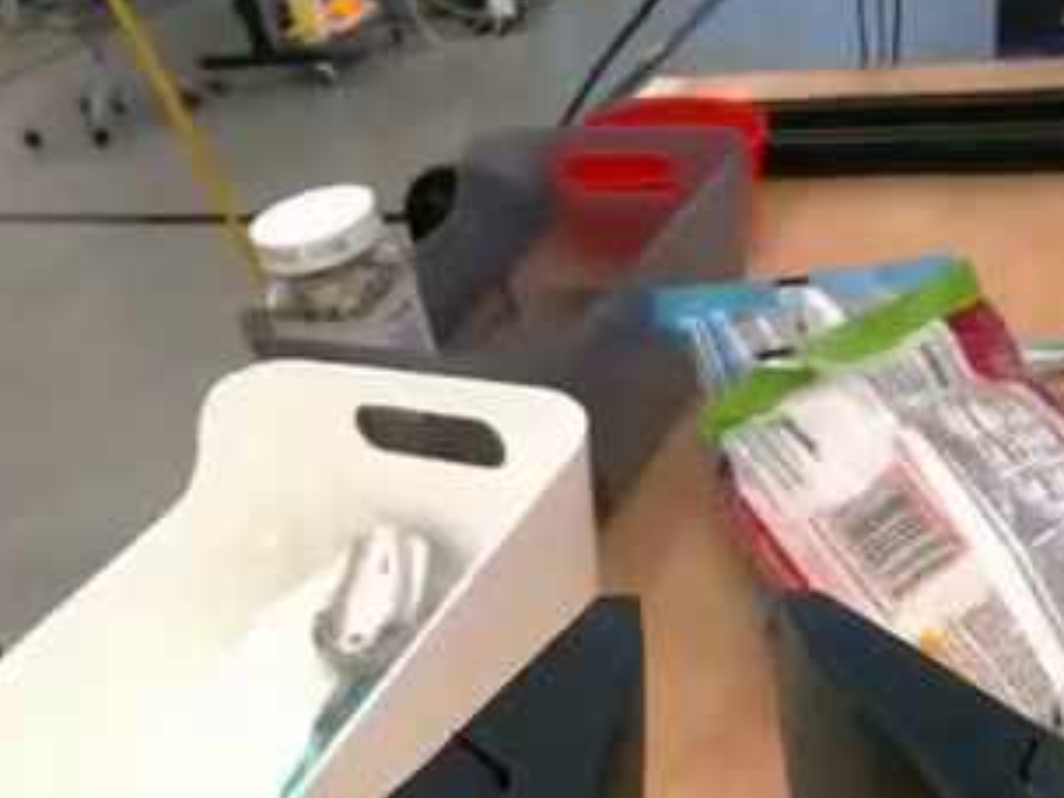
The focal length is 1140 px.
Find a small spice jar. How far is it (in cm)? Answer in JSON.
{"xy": [330, 257], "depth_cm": 38.5}
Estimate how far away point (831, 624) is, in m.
0.096
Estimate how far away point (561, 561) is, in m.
0.307
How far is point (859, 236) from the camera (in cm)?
55.3
